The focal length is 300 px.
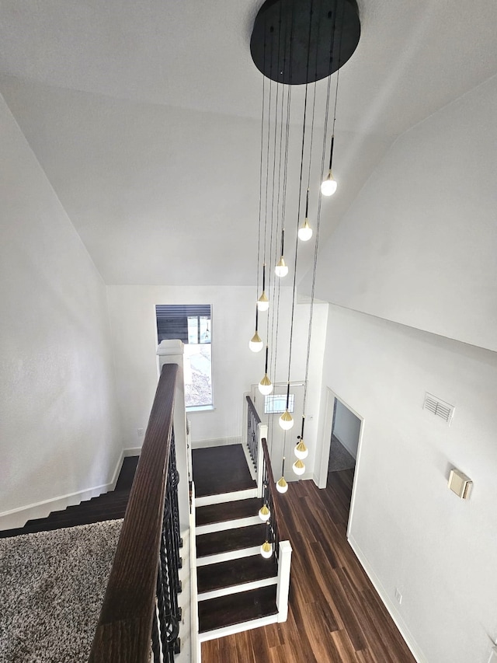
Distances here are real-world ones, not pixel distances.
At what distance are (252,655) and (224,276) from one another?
4.64m

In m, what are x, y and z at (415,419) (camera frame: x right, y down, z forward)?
(1.85, 0.97, 3.34)

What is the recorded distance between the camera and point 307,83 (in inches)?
73.4

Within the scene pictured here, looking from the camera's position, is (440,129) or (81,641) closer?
(81,641)

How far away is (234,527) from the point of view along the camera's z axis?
13.7 feet

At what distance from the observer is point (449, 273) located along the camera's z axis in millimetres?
2281

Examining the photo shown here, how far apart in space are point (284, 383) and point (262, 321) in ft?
4.30

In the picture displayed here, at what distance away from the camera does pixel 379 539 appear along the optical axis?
12.8ft

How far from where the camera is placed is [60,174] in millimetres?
2639

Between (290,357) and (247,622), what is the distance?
342cm

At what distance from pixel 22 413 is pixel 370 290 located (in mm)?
3259

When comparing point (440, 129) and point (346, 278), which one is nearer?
point (440, 129)

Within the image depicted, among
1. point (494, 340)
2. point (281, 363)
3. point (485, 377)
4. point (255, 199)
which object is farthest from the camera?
point (281, 363)

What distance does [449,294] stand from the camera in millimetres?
2293

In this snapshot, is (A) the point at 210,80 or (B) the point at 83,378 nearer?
(A) the point at 210,80

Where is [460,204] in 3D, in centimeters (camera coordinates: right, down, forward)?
(150, -90, 214)

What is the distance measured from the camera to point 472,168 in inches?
79.7

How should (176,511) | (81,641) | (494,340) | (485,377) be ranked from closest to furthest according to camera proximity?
(81,641), (176,511), (494,340), (485,377)

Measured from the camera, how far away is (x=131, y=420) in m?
5.21

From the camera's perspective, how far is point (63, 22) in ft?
5.00

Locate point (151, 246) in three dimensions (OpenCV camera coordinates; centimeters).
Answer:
(-122, -108, 380)

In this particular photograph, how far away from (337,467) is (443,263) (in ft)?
17.3

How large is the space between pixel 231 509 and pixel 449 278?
4.00 meters
